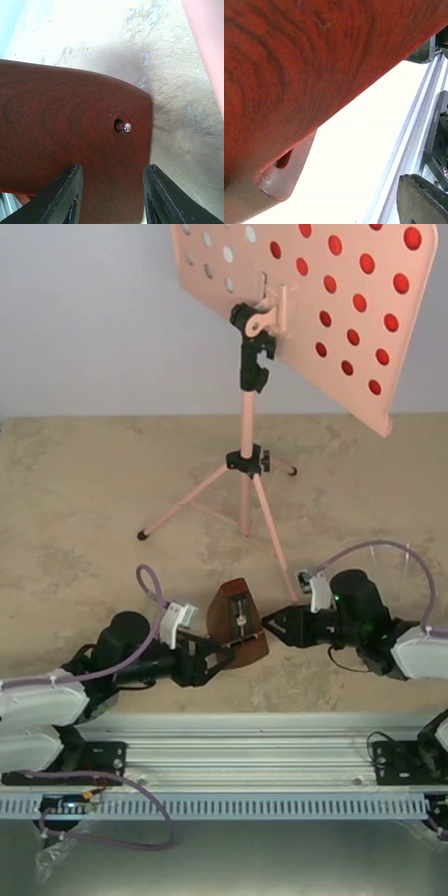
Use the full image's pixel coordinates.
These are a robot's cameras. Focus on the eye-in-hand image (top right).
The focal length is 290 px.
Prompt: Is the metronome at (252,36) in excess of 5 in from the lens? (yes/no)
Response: No

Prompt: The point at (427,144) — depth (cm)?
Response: Around 37.6 cm.

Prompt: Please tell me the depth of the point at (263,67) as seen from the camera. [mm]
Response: Roughly 68 mm from the viewpoint.

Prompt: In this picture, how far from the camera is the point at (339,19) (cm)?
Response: 6.1 cm.

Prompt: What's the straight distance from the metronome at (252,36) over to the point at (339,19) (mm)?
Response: Around 20 mm.

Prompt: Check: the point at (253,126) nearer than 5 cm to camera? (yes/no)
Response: No

